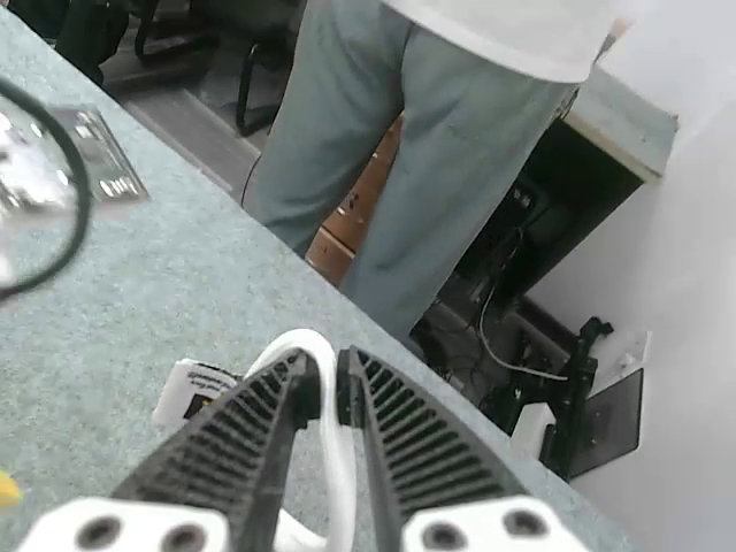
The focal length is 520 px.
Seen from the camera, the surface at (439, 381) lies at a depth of 53.9 centimetres.
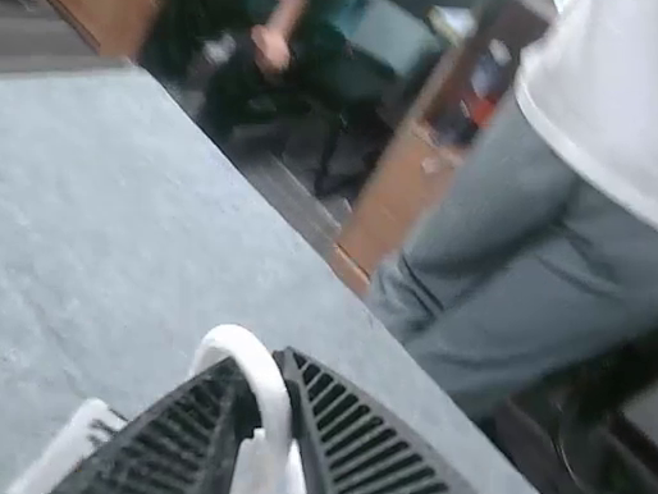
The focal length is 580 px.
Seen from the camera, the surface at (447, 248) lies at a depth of 90.5 centimetres.
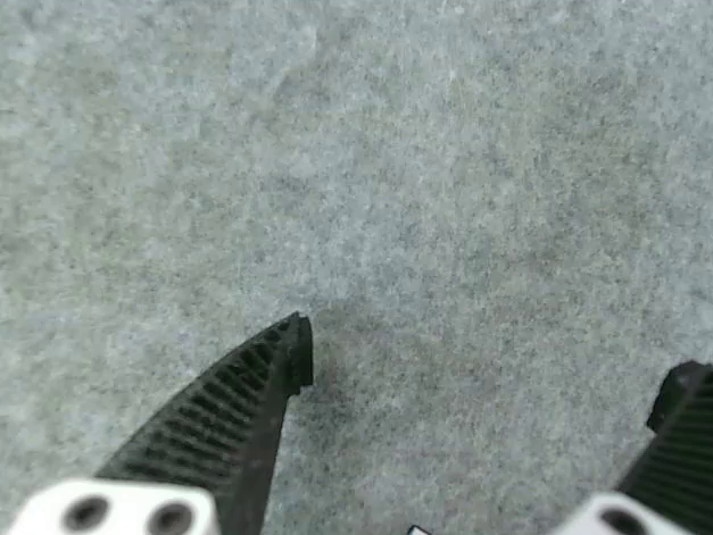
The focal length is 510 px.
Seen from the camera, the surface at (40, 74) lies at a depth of 12.9 centimetres.
